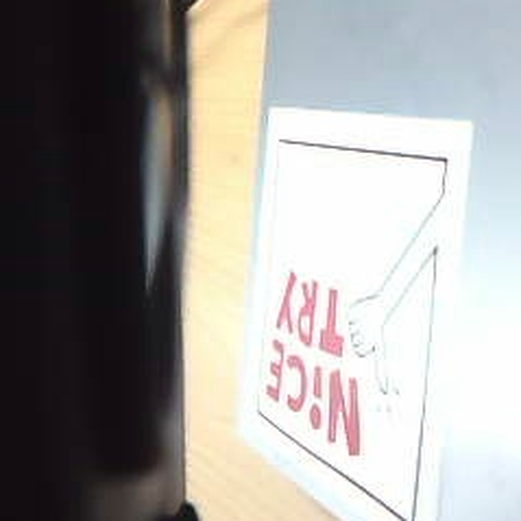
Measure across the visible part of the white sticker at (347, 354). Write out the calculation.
Real span ≈ 9.4 cm
Edge pixels: (333, 511), (370, 116)
Span in pixels = sqrt((370 - 333)^2 + (511 - 116)^2) = 397 px
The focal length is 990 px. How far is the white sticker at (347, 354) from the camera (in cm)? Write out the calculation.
Distance = focal length * real span / span in pixels = 990 * 9.4 / 397 = 23.4 cm
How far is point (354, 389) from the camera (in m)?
0.230
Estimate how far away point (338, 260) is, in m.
0.239
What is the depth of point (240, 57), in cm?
35.3
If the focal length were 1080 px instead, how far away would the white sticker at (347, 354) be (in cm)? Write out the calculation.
Distance = focal length * real span / span in pixels = 1080 * 9.4 / 397 = 25.6 cm
